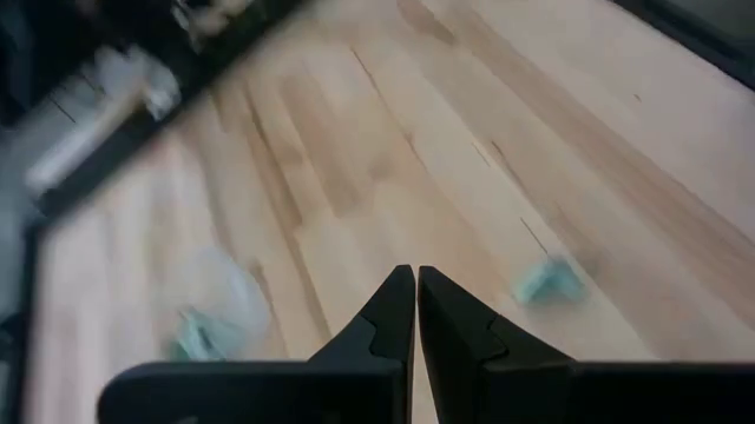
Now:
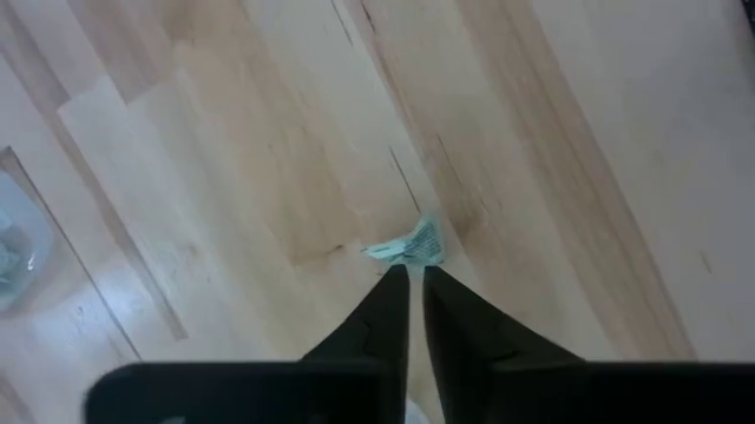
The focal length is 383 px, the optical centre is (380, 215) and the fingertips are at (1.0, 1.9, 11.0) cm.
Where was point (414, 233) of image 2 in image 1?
[547, 274]
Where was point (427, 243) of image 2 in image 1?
[561, 282]
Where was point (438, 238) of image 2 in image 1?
[572, 274]
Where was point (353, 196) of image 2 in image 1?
[496, 254]
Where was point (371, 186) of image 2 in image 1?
[509, 245]
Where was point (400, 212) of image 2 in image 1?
[534, 260]
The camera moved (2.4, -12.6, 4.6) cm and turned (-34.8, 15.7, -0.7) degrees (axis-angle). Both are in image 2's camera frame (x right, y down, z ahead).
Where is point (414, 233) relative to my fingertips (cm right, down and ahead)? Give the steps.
Match in image 1: (547, 274)
Lens distortion: small
Without the rotation = (547, 274) rotated by (34.8, -15.7, 0.7) degrees = (440, 33)
Disparity in y = 33 - 233 = -200 px
Pixels from centre = 33 - 215 = -182 px
Depth = (focal length * move down - pixels from centre * move ahead) / disparity = (383 * (-12.6) - (-182) * 4.6) / (-200) = (-4825.8 - (-837.2)) / (-200) = -3988.6 / (-200) = 19.9 cm
Right of the camera = (x - centre x) * depth / focal length = (414 - 380) * 19.9 / 383 = 1.8 cm
Down from the camera = (y - centre y) * depth / focal length = (233 - 215) * 19.9 / 383 = 0.9 cm
From the fingertips = (right, down, depth) - fingertips = (1.8, 0.9, 19.9) - (1.0, 1.9, 11.0) = (0.8, -1.0, 8.9) cm
If I closed now, would that point be between the fingertips? no
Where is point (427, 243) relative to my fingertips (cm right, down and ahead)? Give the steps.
Match in image 1: (561, 282)
Lens distortion: small
Without the rotation = (561, 282) rotated by (34.8, -15.7, 0.7) degrees = (452, 42)
Disparity in y = 42 - 243 = -201 px
Pixels from centre = 42 - 215 = -173 px
Depth = (focal length * move down - pixels from centre * move ahead) / disparity = (383 * (-12.6) - (-173) * 4.6) / (-201) = (-4825.8 - (-795.8)) / (-201) = -4030 / (-201) = 20.0 cm
Right of the camera = (x - centre x) * depth / focal length = (427 - 380) * 20.0 / 383 = 2.5 cm
Down from the camera = (y - centre y) * depth / focal length = (243 - 215) * 20.0 / 383 = 1.5 cm
From the fingertips = (right, down, depth) - fingertips = (2.5, 1.5, 20.0) - (1.0, 1.9, 11.0) = (1.5, -0.4, 9.0) cm
If I closed now, would that point be between the fingertips? no
